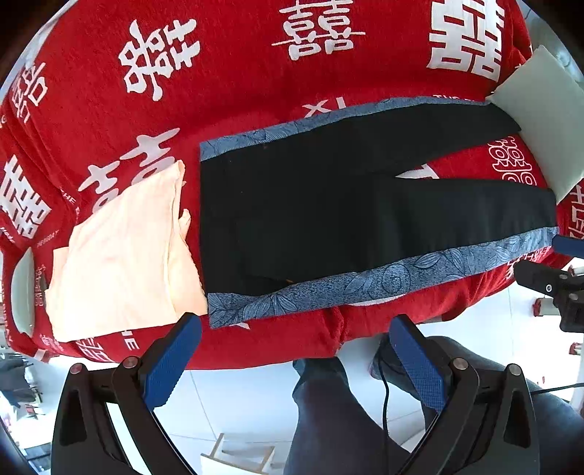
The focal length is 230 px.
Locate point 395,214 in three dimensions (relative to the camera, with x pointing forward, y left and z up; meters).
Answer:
(0.269, -0.137, 0.043)

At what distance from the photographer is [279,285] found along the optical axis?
0.919 ft

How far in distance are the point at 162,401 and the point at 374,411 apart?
0.887 m

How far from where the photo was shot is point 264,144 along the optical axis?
33.1 cm

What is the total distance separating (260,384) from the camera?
0.731 m

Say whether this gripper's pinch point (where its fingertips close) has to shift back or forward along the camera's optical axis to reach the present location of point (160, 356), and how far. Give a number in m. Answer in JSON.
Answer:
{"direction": "back", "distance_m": 0.060}

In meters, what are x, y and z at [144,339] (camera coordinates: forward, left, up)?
(0.294, 0.245, -0.156)

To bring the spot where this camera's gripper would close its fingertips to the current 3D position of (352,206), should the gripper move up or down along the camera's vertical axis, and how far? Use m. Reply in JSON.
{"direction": "up", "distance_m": 0.088}

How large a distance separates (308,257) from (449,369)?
22.4 cm

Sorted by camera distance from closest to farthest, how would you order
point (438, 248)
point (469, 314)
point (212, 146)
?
point (438, 248), point (212, 146), point (469, 314)

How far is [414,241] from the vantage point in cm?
26.6

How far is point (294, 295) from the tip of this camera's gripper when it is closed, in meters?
0.146

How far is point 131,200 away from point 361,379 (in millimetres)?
850

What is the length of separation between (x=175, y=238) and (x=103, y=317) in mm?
233

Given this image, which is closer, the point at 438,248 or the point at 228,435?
the point at 438,248

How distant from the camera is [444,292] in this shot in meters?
0.281

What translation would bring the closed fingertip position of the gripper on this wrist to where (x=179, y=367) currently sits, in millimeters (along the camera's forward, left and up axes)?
(-49, 50, -20)

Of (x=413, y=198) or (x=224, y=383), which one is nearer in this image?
(x=413, y=198)

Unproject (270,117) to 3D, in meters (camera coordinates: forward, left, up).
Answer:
(0.388, 0.039, 0.254)

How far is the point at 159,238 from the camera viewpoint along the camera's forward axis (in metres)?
0.308

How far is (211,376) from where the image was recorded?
2.433ft

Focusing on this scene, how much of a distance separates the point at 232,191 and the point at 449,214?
1.045 ft

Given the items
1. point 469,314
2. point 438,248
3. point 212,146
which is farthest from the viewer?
point 469,314

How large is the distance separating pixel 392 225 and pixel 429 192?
80 millimetres

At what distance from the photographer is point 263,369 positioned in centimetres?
74.0

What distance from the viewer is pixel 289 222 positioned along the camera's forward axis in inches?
11.29

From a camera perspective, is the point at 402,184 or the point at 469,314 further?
the point at 469,314
